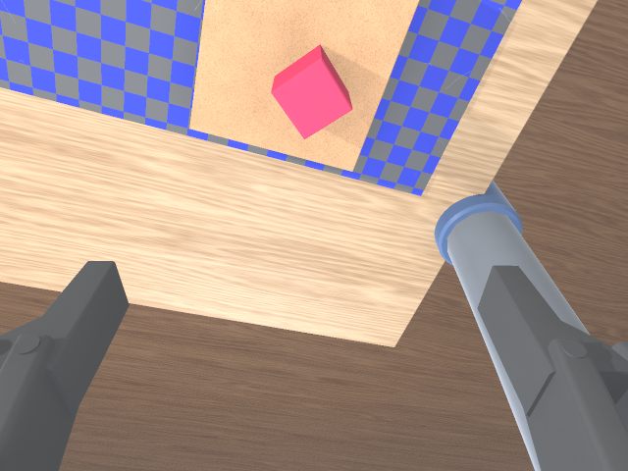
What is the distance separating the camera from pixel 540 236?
4.458 feet

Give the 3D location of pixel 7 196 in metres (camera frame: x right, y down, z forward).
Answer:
(-0.322, -0.041, 0.436)

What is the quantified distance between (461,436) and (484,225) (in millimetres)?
2059

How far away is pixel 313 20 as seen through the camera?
0.307 meters

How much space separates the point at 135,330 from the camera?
1604 mm

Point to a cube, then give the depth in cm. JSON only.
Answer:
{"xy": [311, 92], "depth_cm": 29.6}

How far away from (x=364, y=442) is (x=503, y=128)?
208.3cm

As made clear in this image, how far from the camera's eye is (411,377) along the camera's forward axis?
180.4cm

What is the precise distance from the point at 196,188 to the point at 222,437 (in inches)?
78.26

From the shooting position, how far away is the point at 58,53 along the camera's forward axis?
1.159 feet

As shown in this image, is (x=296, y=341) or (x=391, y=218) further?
(x=296, y=341)

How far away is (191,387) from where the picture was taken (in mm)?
1828

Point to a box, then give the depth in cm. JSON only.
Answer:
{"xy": [275, 44], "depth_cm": 31.6}

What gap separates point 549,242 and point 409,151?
118.7cm

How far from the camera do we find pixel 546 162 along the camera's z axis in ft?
3.933

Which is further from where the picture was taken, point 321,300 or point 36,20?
point 321,300

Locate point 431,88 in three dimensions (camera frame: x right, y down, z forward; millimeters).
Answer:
(106, -132, 374)

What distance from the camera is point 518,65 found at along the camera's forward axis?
364 millimetres

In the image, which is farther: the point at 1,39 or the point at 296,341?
the point at 296,341
